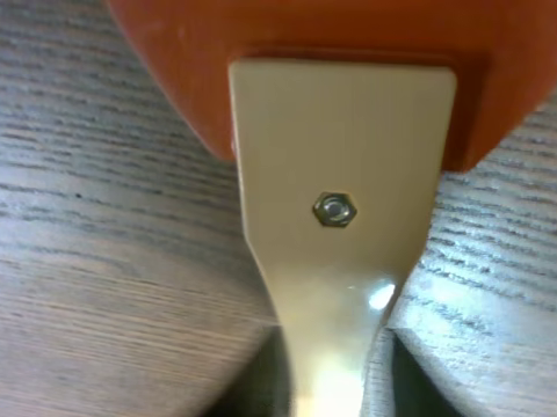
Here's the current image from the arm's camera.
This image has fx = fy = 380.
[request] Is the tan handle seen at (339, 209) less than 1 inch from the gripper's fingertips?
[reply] Nope
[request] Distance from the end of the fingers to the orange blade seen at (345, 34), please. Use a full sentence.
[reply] The distance separating the orange blade seen at (345, 34) from the fingertips is 7.4 centimetres.
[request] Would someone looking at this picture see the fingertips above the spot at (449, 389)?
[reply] Yep.
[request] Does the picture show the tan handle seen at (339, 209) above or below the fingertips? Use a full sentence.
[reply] The tan handle seen at (339, 209) appears above the fingertips in the picture.
